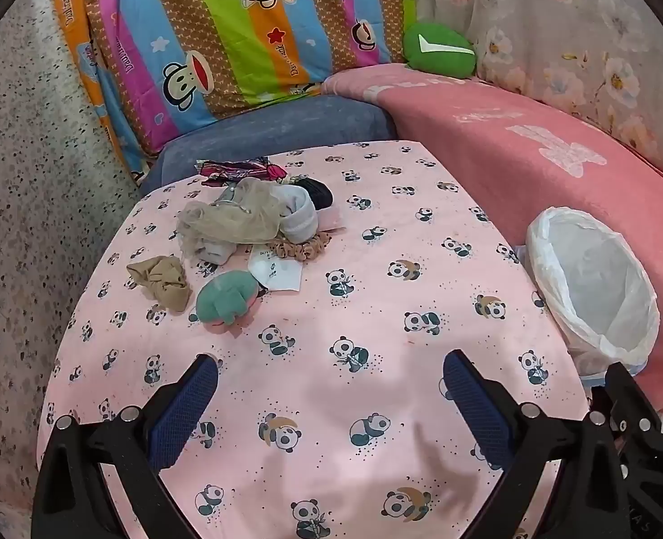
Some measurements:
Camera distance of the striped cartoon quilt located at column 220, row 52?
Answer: 69.1 centimeters.
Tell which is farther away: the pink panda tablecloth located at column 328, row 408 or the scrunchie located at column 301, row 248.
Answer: The scrunchie.
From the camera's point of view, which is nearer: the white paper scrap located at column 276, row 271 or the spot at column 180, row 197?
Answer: The white paper scrap located at column 276, row 271.
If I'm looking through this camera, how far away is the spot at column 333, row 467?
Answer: 17.2 centimeters.
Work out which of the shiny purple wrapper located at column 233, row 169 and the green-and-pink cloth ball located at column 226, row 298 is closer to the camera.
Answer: The green-and-pink cloth ball.
